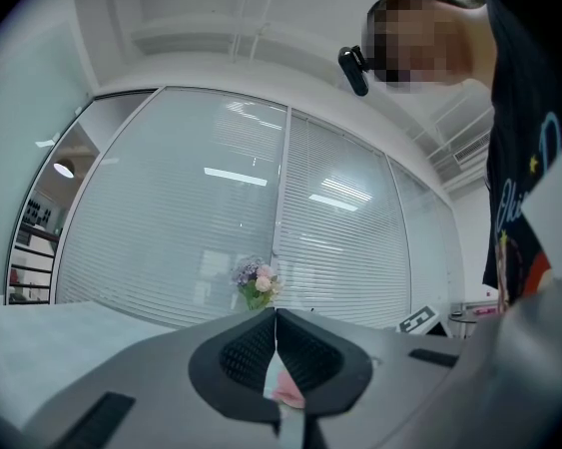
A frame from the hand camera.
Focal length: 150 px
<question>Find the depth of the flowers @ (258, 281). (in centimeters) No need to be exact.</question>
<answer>43 cm</answer>
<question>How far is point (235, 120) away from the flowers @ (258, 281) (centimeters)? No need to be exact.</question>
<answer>101 cm</answer>
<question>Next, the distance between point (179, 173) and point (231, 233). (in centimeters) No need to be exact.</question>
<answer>42 cm</answer>
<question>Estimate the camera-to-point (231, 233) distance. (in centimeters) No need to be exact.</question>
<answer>64 cm</answer>
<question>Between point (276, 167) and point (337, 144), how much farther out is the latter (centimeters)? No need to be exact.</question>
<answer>31 cm</answer>
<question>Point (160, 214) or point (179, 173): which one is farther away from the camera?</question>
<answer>point (179, 173)</answer>
